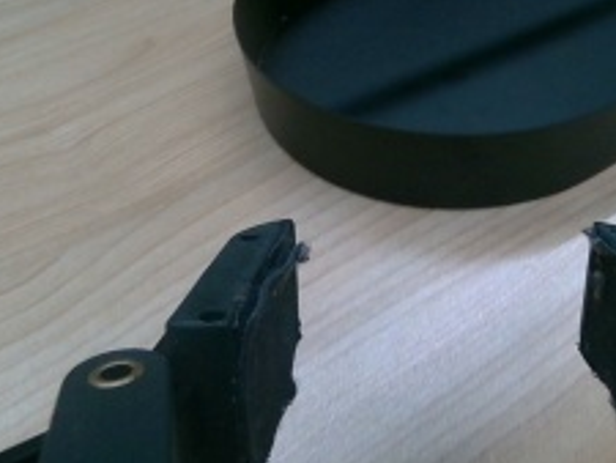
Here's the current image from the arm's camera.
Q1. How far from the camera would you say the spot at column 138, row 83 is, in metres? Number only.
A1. 0.239

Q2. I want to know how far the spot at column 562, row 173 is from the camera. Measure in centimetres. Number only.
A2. 16.7

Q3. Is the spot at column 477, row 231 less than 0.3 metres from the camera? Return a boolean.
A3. True

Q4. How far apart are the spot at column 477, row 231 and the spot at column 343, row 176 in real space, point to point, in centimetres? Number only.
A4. 4.4

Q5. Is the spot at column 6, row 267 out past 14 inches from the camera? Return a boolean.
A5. False

